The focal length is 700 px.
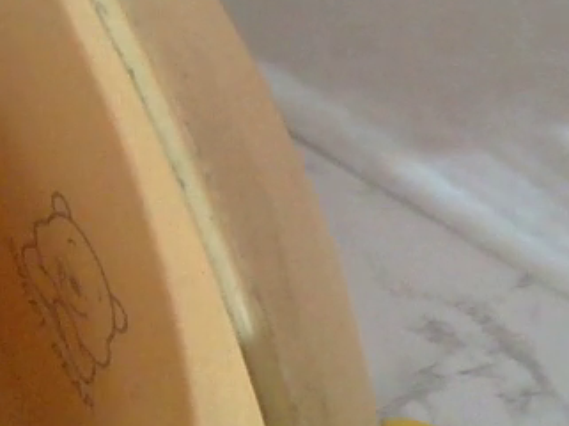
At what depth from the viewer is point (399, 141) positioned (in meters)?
0.369

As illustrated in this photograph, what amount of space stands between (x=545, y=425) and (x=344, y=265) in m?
0.150

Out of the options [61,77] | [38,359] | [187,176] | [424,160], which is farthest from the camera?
[424,160]

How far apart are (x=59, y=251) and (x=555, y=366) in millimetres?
356

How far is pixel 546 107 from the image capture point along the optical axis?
1.033 ft

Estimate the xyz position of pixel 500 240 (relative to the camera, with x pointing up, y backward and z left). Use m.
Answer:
(-0.017, -0.412, -0.131)

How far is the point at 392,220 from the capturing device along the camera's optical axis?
1.318 feet

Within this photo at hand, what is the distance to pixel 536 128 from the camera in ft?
1.078

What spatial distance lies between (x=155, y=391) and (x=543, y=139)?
0.863ft

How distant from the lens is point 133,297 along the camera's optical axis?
0.123 meters

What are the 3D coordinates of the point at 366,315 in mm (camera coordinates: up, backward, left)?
(-54, -369, -44)

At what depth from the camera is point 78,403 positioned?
0.478 ft

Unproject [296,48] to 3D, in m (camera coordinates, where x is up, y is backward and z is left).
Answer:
(0.080, -0.338, -0.006)

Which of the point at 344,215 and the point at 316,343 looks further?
the point at 344,215

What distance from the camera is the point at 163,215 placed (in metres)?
0.109

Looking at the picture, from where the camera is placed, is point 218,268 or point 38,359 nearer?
point 218,268

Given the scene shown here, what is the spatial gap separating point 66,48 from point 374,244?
0.295 meters

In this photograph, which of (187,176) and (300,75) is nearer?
(187,176)

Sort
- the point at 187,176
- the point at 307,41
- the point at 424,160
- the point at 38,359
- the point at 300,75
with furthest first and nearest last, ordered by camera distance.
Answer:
1. the point at 424,160
2. the point at 300,75
3. the point at 307,41
4. the point at 38,359
5. the point at 187,176

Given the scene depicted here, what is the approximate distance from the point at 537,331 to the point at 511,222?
0.074 metres

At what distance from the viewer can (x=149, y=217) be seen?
0.112 metres

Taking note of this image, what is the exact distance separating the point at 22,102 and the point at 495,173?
11.33 inches

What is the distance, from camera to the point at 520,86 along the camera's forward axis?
1.017 ft
